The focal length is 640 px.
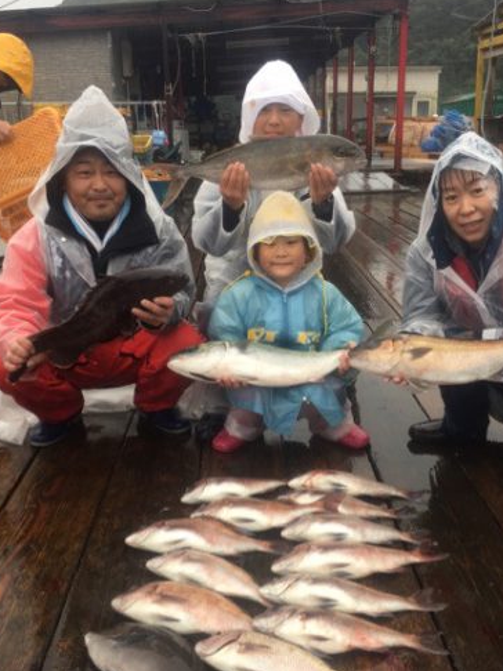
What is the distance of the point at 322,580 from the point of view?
2086 mm

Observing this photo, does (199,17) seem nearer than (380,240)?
No

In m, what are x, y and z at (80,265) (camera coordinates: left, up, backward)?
(0.85, 0.34, -3.23)

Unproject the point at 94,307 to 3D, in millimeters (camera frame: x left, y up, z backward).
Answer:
(686, 122, -2841)

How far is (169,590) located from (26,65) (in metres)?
4.65

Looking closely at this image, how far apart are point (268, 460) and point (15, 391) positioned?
1293 millimetres

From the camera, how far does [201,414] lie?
11.3ft

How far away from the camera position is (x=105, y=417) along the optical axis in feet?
12.0

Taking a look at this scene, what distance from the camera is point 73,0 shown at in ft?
232

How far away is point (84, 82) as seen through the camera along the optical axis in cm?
1487

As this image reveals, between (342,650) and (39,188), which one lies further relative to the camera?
(39,188)

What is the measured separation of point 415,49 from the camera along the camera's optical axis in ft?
209

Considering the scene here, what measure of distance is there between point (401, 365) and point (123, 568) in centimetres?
139

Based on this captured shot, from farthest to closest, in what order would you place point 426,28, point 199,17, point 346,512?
1. point 426,28
2. point 199,17
3. point 346,512

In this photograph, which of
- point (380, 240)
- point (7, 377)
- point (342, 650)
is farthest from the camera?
point (380, 240)

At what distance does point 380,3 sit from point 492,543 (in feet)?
46.8

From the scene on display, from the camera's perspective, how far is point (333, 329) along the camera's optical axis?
326 centimetres

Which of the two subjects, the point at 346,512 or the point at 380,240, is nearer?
the point at 346,512

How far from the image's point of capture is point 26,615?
210cm

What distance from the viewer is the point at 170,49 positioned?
18280mm

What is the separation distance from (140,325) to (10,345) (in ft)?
1.97

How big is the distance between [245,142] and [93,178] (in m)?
0.96

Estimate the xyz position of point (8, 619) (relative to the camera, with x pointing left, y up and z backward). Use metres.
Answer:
(0.79, -0.93, -2.08)
